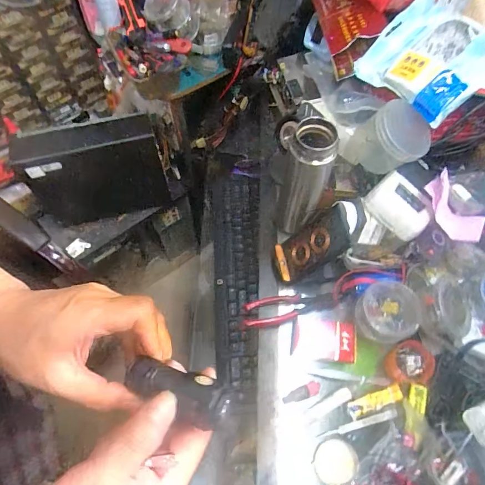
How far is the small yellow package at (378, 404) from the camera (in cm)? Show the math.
Edge pixels: (347, 412), (401, 390)
True size across the line of sight ≈ 8.0 cm
Size in the image = √((401 - 347)² + (412 - 390)²) = 58 px
Focal length ≈ 380 px
Depth = focal length × true size / size in the image = 380 × 8.0 / 58 = 52.4 cm
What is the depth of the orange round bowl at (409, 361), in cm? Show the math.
Edge pixels: (382, 362), (435, 362)
True size across the line of sight ≈ 7.5 cm
Size in the image = 435 - 382 = 53 px
Depth = focal length × true size / size in the image = 380 × 7.5 / 53 = 53.8 cm
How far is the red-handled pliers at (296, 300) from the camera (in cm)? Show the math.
Edge pixels: (242, 320), (338, 302)
True size across the line of sight ≈ 14.7 cm
Size in the image = √((338 - 242)² + (320 - 302)²) = 98 px
Depth = focal length × true size / size in the image = 380 × 14.7 / 98 = 57.0 cm
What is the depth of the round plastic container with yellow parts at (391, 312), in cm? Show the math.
Edge pixels: (354, 312), (421, 312)
True size across the line of sight ≈ 9.4 cm
Size in the image = 421 - 354 = 67 px
Depth = focal length × true size / size in the image = 380 × 9.4 / 67 = 53.3 cm
